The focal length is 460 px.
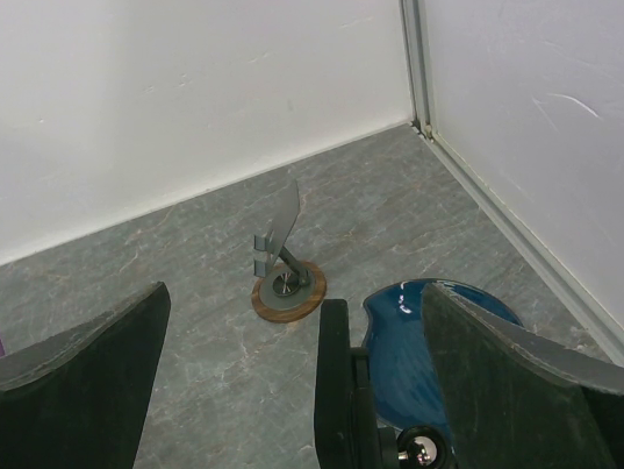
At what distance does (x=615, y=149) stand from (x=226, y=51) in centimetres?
52.3

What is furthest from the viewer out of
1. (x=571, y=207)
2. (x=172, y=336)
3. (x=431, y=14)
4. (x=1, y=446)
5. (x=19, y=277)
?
(x=19, y=277)

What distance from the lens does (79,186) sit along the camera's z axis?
0.755 metres

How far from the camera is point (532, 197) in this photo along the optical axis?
21.41 inches

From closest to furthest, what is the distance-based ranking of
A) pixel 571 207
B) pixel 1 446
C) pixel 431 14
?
pixel 1 446 → pixel 571 207 → pixel 431 14

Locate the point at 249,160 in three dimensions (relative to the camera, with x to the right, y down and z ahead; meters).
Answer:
(-0.110, -0.130, 0.791)

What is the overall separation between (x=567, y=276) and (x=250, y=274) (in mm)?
376

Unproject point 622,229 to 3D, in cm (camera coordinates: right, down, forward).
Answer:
(27.8, -0.4, 41.1)

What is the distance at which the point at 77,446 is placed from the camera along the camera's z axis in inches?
3.47

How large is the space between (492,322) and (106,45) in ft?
2.268

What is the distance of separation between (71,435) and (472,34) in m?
0.602

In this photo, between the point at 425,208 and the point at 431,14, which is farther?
the point at 431,14

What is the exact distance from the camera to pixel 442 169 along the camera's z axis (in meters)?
0.656

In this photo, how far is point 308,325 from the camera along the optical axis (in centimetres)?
51.5

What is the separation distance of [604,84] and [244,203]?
49.8 cm

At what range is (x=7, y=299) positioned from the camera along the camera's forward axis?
0.698 meters

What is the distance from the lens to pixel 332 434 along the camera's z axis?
167mm

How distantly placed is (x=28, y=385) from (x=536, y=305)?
1.557ft

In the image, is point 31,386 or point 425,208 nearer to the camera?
point 31,386

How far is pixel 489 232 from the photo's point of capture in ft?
1.790

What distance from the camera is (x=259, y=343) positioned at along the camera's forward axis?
0.513 metres

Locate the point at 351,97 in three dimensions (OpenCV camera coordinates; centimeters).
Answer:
(6.6, -23.0, 76.2)

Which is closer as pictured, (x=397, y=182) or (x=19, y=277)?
(x=397, y=182)
